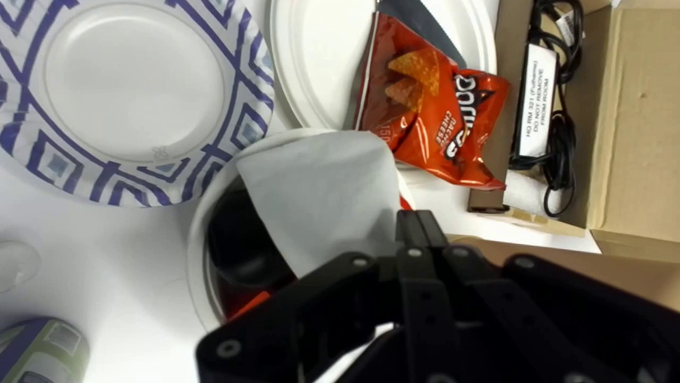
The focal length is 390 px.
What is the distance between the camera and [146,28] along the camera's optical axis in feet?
0.798

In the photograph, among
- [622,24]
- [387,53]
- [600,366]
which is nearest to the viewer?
[600,366]

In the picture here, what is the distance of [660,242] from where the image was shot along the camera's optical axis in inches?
14.90

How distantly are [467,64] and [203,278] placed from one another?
0.994 feet

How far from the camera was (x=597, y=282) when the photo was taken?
0.112 meters

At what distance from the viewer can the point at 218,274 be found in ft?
0.672

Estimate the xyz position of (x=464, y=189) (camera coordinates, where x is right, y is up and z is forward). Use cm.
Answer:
(11.6, 0.4, 37.2)

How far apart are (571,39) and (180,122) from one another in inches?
16.28

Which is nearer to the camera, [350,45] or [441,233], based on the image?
[441,233]

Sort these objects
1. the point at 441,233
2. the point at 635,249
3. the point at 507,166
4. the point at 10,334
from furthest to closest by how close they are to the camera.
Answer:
the point at 635,249, the point at 507,166, the point at 10,334, the point at 441,233

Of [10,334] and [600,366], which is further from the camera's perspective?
[10,334]

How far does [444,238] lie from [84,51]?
0.753 ft

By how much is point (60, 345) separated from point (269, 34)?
8.93 inches

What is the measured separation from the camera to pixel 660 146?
388mm

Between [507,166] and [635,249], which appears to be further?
[635,249]

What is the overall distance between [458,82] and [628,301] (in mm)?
251

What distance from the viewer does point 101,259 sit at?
23.4cm

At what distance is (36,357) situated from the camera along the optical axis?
0.562 feet

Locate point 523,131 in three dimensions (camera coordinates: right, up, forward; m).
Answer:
(0.166, 0.057, 0.358)

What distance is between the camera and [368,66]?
1.008 ft

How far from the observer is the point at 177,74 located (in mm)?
252

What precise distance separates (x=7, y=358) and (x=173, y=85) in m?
0.167

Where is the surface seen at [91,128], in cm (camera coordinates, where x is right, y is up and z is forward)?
(-14.9, 3.8, 23.1)
